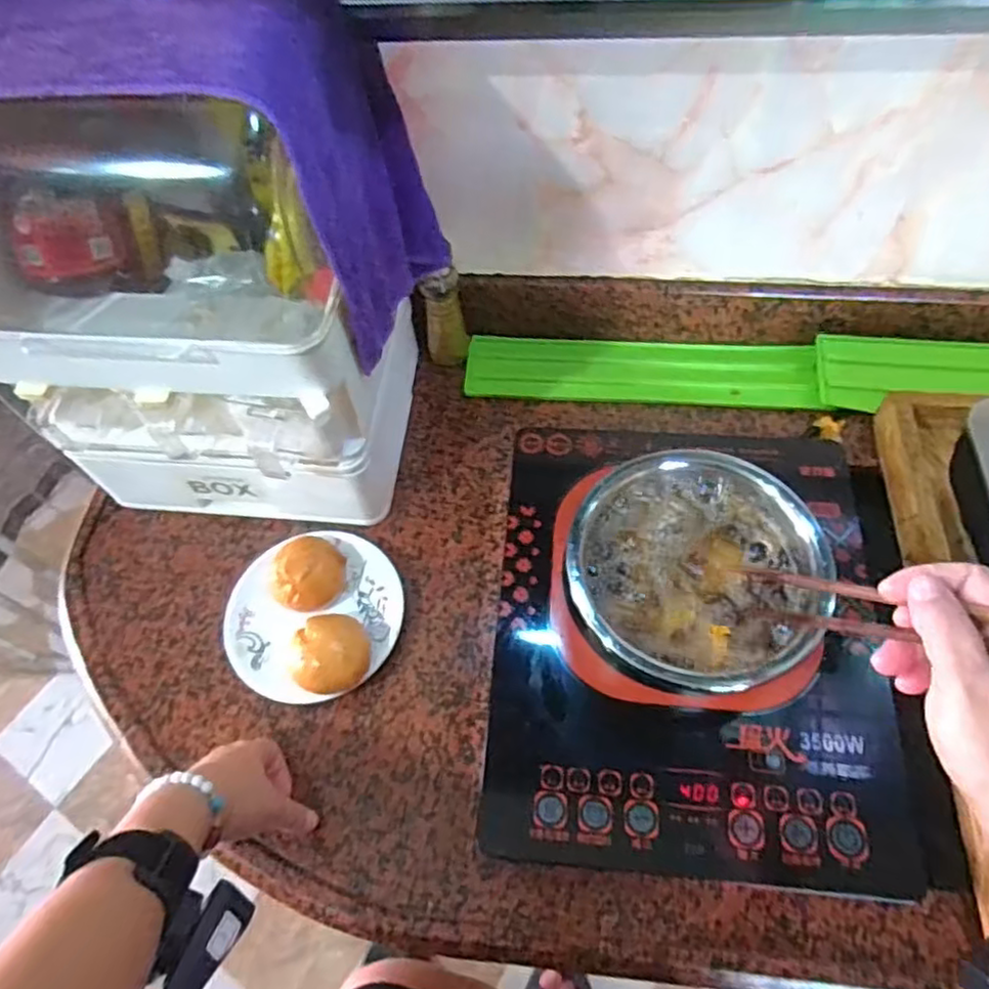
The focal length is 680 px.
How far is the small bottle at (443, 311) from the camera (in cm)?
71.7
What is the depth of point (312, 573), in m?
0.585
